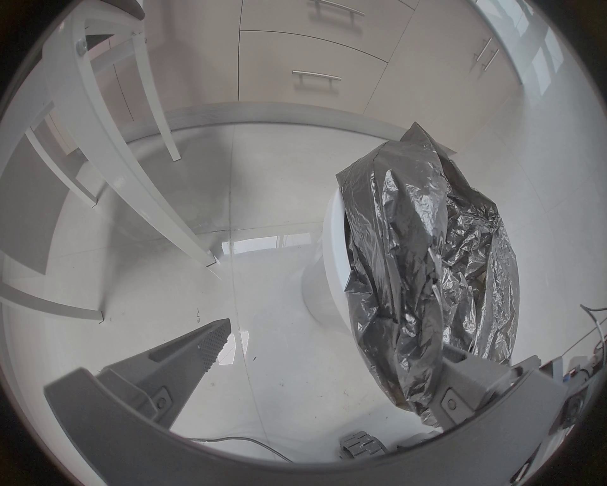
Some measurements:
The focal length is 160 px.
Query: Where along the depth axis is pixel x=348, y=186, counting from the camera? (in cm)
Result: 10.3 centimeters
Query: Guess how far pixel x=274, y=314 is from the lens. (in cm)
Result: 30.5 centimeters
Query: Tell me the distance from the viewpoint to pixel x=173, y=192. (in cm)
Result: 35.9 centimeters
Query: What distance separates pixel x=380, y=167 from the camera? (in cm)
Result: 7.6 centimeters
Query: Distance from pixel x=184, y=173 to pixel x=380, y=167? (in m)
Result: 0.521 meters
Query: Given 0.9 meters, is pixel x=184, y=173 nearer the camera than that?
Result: yes
